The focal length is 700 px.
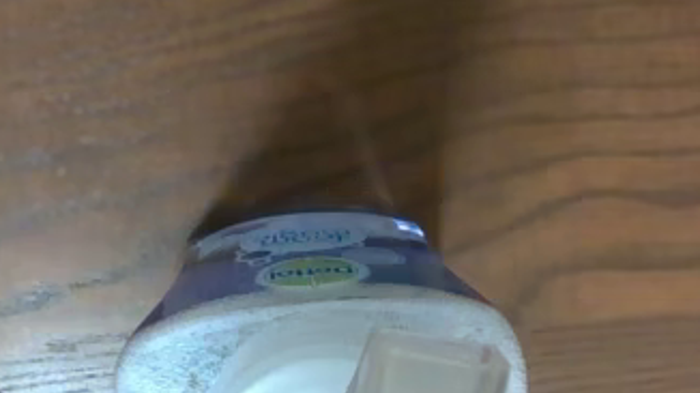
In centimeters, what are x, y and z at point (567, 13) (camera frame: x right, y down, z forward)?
(6.8, -5.7, 22.4)

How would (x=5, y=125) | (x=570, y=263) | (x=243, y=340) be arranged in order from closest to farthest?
(x=243, y=340) → (x=5, y=125) → (x=570, y=263)

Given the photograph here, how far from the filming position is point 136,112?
0.216m

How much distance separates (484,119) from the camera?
227mm

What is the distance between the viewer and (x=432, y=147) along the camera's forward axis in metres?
0.226

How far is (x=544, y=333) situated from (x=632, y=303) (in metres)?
0.031

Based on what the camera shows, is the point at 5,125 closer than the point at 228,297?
No

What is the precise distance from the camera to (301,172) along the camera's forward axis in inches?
8.81

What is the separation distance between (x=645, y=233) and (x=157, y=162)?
0.161 m

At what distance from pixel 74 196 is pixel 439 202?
0.118m

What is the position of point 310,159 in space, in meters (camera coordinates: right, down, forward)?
(-0.013, -0.012, 0.223)

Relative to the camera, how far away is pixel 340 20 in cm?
21.8

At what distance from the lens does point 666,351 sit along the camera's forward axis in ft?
0.802

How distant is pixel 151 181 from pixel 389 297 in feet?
0.393

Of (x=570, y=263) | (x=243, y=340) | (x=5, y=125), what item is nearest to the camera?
(x=243, y=340)

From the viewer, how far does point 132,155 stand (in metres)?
0.218

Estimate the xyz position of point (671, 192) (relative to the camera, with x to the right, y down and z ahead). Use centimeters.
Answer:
(10.5, -0.1, 23.6)

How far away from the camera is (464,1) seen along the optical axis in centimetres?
22.0

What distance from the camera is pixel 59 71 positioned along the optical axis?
0.212 metres

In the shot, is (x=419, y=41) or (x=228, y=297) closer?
(x=228, y=297)

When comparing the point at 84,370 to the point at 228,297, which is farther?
the point at 84,370

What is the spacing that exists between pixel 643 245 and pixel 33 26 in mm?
209

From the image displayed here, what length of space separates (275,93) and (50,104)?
0.071m
